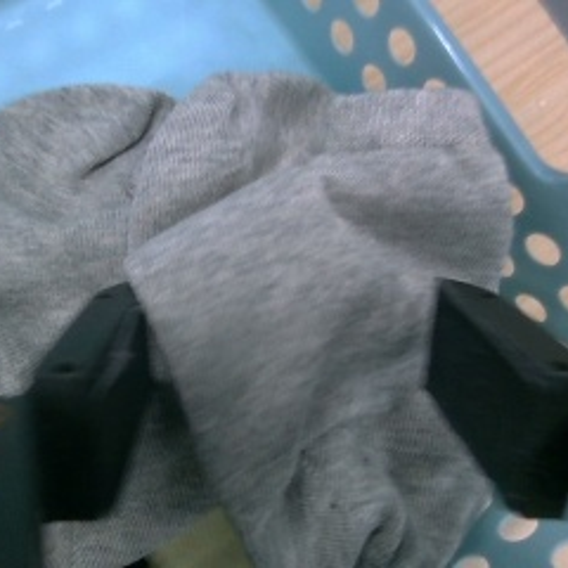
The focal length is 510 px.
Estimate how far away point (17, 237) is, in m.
0.118
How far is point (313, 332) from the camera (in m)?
0.083
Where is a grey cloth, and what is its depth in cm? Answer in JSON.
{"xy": [280, 202], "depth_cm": 8.8}
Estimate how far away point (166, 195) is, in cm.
9.6
